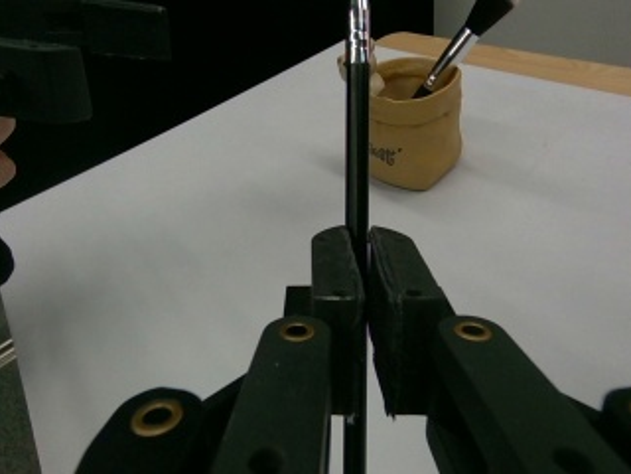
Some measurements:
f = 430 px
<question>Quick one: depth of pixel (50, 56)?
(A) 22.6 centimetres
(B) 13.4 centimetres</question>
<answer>(B) 13.4 centimetres</answer>
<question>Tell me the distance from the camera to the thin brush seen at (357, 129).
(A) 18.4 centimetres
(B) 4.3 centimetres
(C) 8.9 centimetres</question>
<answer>(C) 8.9 centimetres</answer>
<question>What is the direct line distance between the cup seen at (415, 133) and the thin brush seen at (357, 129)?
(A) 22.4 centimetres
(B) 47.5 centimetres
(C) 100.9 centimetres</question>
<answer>(A) 22.4 centimetres</answer>
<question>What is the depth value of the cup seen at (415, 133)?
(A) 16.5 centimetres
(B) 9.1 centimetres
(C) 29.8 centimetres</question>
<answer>(C) 29.8 centimetres</answer>
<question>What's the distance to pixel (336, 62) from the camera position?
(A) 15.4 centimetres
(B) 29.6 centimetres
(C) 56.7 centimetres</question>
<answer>(C) 56.7 centimetres</answer>
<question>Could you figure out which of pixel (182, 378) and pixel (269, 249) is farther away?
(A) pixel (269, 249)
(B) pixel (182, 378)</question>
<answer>(A) pixel (269, 249)</answer>
